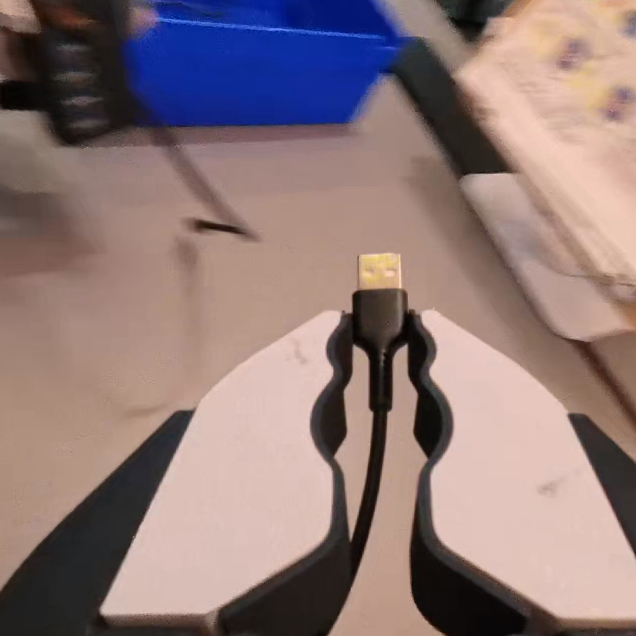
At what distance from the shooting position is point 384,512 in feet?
1.17

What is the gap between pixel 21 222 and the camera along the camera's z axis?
0.41 meters

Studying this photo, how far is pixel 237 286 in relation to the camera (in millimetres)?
432

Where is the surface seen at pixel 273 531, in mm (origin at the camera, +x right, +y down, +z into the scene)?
(-6, 29, 73)

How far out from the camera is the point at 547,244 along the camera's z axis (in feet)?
1.88

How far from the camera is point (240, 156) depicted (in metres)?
0.52

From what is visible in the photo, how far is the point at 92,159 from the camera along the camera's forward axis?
1.518ft

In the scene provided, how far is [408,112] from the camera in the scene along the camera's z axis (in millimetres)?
645

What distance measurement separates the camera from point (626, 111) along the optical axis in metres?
0.42

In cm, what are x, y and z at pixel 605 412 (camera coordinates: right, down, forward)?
(26.7, 8.7, 46.7)

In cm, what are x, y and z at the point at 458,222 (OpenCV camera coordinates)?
(15.0, -9.8, 56.0)

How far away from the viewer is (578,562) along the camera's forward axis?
6.4cm
